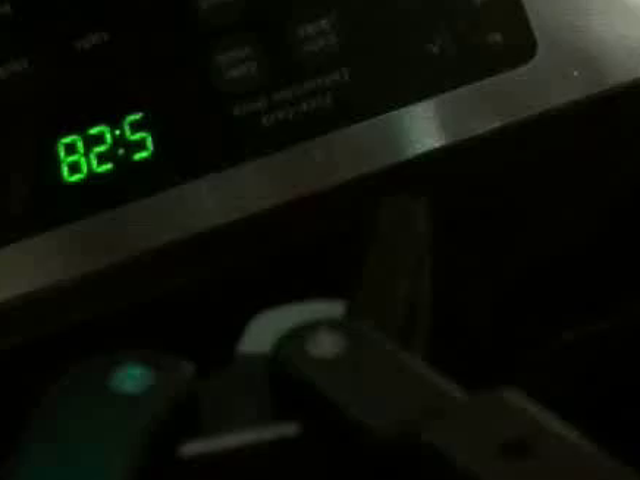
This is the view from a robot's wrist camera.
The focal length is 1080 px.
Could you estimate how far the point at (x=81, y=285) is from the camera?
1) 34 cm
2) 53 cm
1
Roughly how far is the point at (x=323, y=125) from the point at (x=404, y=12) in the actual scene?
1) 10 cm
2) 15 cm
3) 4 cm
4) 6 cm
3
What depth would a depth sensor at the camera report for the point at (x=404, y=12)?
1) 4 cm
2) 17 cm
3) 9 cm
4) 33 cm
4
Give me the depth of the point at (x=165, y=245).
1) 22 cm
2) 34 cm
2
